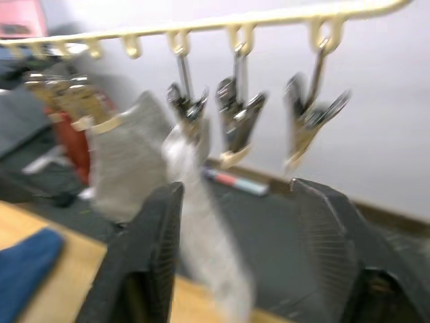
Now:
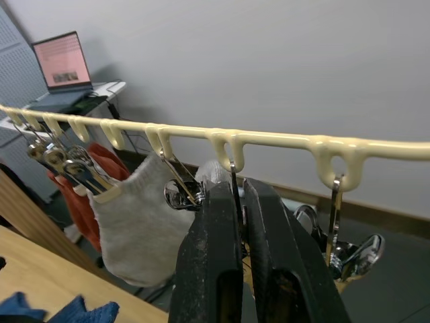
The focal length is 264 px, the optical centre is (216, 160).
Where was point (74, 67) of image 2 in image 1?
[28, 19]
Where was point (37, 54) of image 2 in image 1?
out of view
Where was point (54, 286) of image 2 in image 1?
[10, 236]
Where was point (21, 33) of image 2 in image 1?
out of view
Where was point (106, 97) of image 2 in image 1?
[65, 58]
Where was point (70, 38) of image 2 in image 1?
out of view
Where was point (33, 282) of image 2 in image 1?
out of view
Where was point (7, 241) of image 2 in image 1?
out of view
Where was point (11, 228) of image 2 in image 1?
out of view
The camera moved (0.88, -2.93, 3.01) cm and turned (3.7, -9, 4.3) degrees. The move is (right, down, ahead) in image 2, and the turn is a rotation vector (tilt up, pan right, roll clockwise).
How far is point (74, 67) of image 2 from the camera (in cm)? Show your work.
In image 1: (28, 19)
Lens distortion: small
Corrected for the turn = (28, 19) rotated by (-3.7, 9, -4.3) degrees = (81, 63)
Parallax in x = 81 - 74 = 7 px, too small to triangulate
Depth ≈ 112.9 cm
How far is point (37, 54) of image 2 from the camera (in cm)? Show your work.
In image 1: out of view, so can't triangulate
Depth ≈ 120.4 cm
